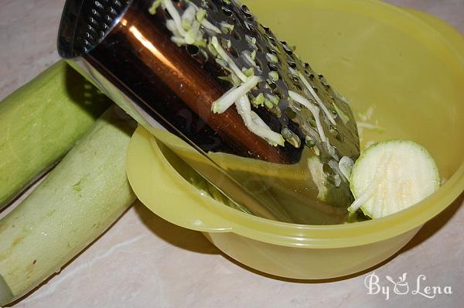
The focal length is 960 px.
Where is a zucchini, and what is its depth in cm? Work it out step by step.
Pixel: (392, 178)
Edge pixels: (348, 208), (433, 160)
Span in the image = √((433 − 348)² + (208 − 160)²) = 98 px
True span ≈ 6.3 cm
Depth = focal length × true span ÷ span in the image = 960 × 6.3 ÷ 98 = 61.7 cm
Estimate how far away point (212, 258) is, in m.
0.656
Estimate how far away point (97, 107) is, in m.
0.707
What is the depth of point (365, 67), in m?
0.711
